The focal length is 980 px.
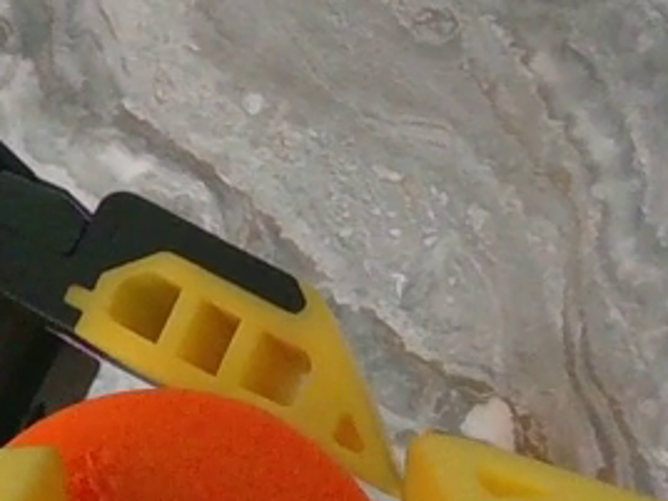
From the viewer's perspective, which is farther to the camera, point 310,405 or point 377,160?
point 377,160

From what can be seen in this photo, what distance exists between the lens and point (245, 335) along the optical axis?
0.545 feet

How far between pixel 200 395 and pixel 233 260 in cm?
6.8

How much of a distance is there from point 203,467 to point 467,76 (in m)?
0.31

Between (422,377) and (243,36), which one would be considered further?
(243,36)

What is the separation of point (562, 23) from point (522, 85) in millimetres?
28

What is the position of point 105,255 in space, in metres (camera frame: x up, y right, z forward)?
(-0.001, -0.039, 0.164)

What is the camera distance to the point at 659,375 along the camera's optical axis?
334mm

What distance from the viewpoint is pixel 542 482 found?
86 mm

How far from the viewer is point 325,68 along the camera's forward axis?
1.406 ft

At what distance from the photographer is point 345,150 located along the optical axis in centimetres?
41.5

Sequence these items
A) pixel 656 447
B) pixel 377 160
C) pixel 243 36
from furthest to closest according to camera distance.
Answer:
pixel 243 36 > pixel 377 160 > pixel 656 447

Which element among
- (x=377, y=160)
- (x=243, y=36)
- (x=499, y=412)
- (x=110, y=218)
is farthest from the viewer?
(x=243, y=36)

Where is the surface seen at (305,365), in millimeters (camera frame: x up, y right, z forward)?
(-19, -5, 170)

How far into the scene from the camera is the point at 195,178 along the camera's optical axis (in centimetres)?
45.7

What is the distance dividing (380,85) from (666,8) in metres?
0.12

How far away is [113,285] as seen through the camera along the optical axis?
0.535ft

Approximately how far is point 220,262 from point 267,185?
0.27 m

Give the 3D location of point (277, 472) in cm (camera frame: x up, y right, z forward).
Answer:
(-2.1, -0.6, 9.8)

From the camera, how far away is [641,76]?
354 mm

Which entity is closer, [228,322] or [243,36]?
[228,322]

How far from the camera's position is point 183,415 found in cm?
9.9

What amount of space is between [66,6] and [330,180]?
0.22 m
